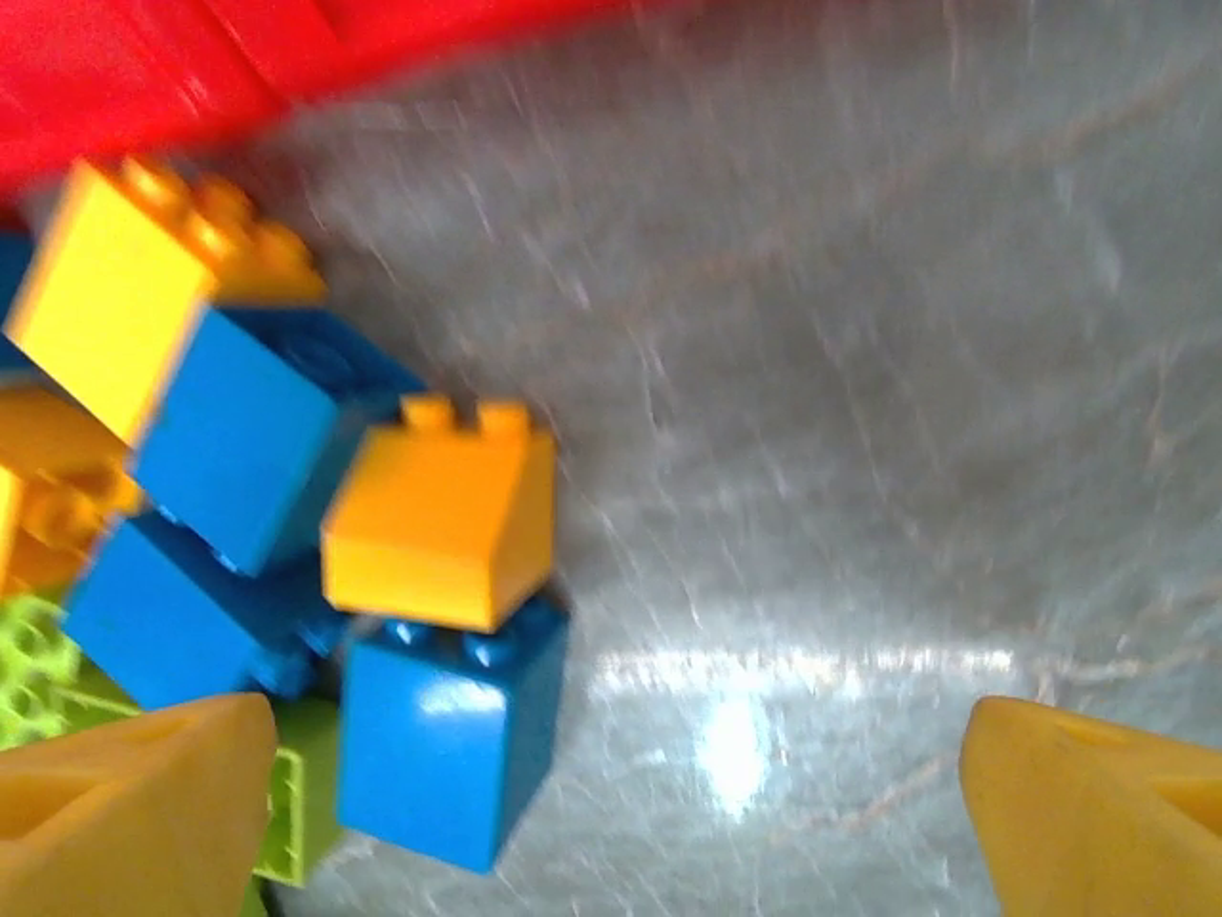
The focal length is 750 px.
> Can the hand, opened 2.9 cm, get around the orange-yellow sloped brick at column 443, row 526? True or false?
false
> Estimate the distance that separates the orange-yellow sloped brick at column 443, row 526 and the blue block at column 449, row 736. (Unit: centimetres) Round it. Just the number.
4
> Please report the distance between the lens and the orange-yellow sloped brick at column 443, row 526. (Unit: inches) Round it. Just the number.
5
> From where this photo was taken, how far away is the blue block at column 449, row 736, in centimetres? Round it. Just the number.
13
